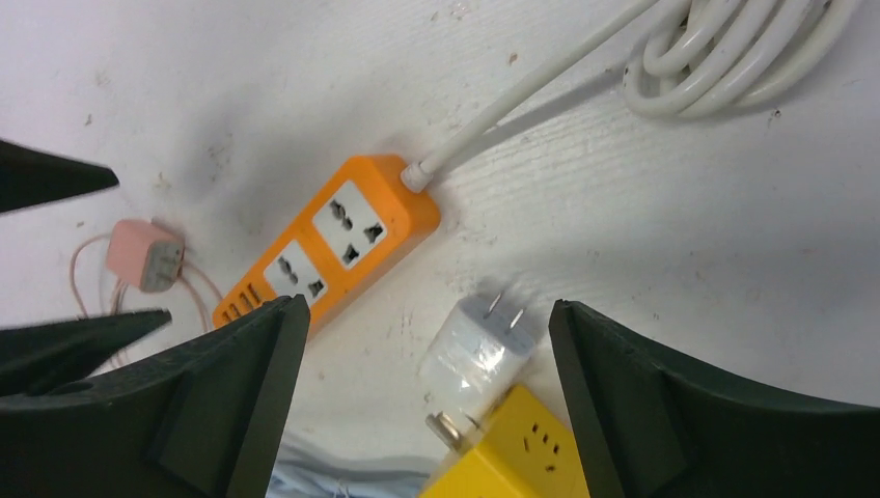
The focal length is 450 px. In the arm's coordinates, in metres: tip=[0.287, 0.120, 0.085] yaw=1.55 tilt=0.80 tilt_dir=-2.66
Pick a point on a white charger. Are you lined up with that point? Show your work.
White charger: at (477, 355)
Where the gripper would land if lowered vertically: (505, 255)
Gap right in the picture: about -0.002 m
Gap up in the picture: about -0.043 m
Picture right, in the arm's axes = (cos(yaw), sin(yaw)) = (cos(1.55), sin(1.55)) = (0.021, 1.000)
Picture up, in the arm's axes = (-sin(yaw), cos(yaw)) = (-1.000, 0.021)
Move = gap right * picture right + gap up * picture up = -0.002 * (0.021, 1.000) + (-0.043) * (-1.000, 0.021) = (0.043, -0.003) m
Goal = tip + move = (0.287, 0.120) + (0.043, -0.003) = (0.330, 0.117) m
Distance to move = sqrt(0.043^2 + (-0.003)^2) = 0.043 m
Lined up (within 0.02 m)? 0.043 >= 0.02, so no
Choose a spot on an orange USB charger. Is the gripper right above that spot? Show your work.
Orange USB charger: at (364, 220)
Where the gripper would land if lowered vertically: (505, 255)
Gap right in the picture: about -0.060 m
Gap up in the picture: about 0.017 m
Picture right, in the arm's axes = (cos(yaw), sin(yaw)) = (cos(1.55), sin(1.55)) = (0.021, 1.000)
Picture up, in the arm's axes = (-sin(yaw), cos(yaw)) = (-1.000, 0.021)
Move = gap right * picture right + gap up * picture up = -0.060 * (0.021, 1.000) + 0.017 * (-1.000, 0.021) = (-0.018, -0.060) m
Goal = tip + move = (0.287, 0.120) + (-0.018, -0.060) = (0.269, 0.060) m
Distance to move = sqrt((-0.018)^2 + (-0.060)^2) = 0.063 m
Lined up (within 0.02 m)? 0.063 >= 0.02, so no
